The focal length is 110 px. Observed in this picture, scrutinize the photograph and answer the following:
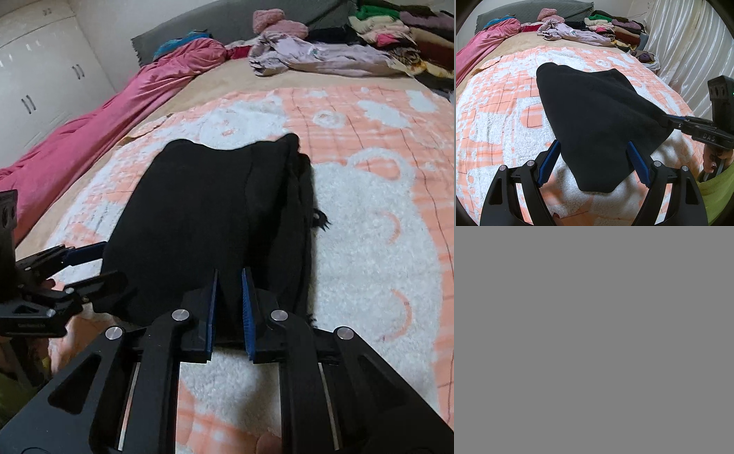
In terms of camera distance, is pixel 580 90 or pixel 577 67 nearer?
pixel 580 90

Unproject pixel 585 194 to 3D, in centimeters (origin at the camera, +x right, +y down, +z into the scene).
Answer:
(-1.1, 10.6, 11.2)

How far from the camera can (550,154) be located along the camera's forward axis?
8.4 cm

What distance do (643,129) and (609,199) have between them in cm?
11.4

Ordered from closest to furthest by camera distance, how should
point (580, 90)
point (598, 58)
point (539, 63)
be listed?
point (580, 90), point (539, 63), point (598, 58)

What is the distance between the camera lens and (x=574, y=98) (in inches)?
5.97

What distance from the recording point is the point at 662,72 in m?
1.230

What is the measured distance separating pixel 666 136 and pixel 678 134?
13.0 cm

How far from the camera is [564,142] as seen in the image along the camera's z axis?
0.123 metres

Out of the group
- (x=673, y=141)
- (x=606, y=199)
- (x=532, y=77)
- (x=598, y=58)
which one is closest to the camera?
(x=606, y=199)

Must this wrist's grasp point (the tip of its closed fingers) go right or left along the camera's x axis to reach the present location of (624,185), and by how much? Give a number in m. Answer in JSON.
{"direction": "right", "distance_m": 0.046}

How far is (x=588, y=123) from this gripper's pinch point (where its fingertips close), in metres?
0.025

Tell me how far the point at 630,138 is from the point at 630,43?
1.871 meters

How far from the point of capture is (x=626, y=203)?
0.111 m

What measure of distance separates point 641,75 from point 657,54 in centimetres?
148.8

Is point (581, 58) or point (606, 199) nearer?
point (606, 199)

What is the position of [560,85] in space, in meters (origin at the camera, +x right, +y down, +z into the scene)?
(-0.055, -0.047, 0.164)

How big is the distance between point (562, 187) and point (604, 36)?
1659 mm

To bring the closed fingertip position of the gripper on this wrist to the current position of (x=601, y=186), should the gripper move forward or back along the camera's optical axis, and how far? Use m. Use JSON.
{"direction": "back", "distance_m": 0.035}

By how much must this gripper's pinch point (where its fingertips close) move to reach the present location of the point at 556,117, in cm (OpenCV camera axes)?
(-5.1, -3.1, 1.2)

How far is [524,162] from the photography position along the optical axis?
12.0 cm

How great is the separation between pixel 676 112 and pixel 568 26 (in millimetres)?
1760

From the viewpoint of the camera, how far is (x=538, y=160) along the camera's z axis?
0.073 meters

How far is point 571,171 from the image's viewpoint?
11.3cm

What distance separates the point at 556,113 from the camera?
144 millimetres

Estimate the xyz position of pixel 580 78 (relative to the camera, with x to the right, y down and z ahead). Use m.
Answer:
(-0.024, -0.062, 0.175)

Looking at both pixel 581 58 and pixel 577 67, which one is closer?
pixel 577 67
